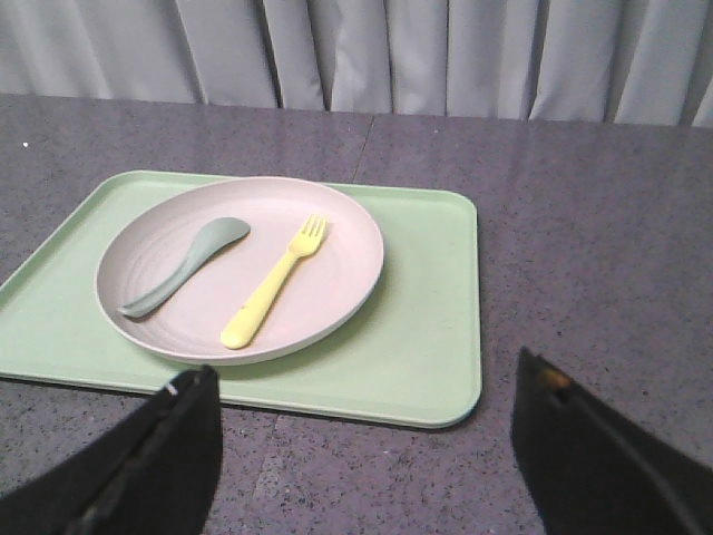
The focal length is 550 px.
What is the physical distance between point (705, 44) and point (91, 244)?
26.59 inches

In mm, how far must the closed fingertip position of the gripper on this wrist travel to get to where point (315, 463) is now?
236

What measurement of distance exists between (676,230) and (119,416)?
485 millimetres

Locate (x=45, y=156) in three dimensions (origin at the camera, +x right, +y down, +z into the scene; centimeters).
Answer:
(-35.7, -11.4, 64.1)

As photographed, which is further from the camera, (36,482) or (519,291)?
(519,291)

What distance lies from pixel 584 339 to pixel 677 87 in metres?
0.40

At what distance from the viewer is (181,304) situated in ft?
1.43

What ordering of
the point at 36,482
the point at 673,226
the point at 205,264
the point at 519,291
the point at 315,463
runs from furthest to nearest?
the point at 673,226 → the point at 205,264 → the point at 519,291 → the point at 315,463 → the point at 36,482

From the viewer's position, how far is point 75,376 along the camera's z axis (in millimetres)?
382

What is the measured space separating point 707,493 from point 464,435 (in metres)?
0.29

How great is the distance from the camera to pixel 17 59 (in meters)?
0.76

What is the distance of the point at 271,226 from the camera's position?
0.51m

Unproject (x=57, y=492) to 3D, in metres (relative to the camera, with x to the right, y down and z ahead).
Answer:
(-0.038, 0.031, 0.071)

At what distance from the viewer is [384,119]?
698mm

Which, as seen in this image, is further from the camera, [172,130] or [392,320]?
[172,130]

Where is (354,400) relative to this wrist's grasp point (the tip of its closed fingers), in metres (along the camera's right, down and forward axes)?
(-0.002, 0.064, 0.245)

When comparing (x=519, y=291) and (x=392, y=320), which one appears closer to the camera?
(x=392, y=320)

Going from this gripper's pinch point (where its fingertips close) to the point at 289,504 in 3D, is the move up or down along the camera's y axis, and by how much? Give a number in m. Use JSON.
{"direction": "down", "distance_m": 0.109}

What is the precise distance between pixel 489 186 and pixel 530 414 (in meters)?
0.49

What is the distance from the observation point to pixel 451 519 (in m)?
0.30

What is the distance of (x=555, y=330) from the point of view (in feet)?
1.34

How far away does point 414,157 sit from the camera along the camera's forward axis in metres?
0.62

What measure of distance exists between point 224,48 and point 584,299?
1.703 feet

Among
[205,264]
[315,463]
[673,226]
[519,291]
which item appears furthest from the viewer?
[673,226]

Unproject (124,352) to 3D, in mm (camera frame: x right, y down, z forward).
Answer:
(-166, 71, 400)

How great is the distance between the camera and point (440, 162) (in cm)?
61.0

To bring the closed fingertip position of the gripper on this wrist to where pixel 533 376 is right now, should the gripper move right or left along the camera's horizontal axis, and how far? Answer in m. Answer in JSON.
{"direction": "right", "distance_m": 0.031}
